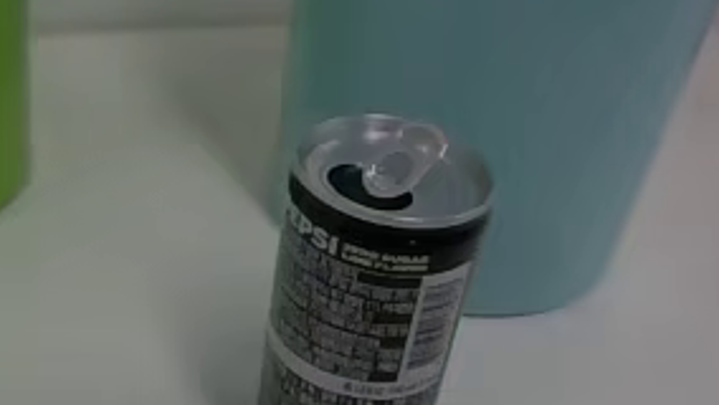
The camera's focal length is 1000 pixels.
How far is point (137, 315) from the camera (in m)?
0.36
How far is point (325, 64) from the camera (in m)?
0.35
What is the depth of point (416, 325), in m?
0.25
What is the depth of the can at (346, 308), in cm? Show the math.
Real size ≈ 5.0 cm
Opposite edges: (271, 296), (456, 326)
Size in pixels = √((456 − 271)² + (326 − 296)²) = 187 px
Distance from the camera = focal length × real size ÷ size in pixels = 1000 × 5.0 ÷ 187 = 26.7 cm
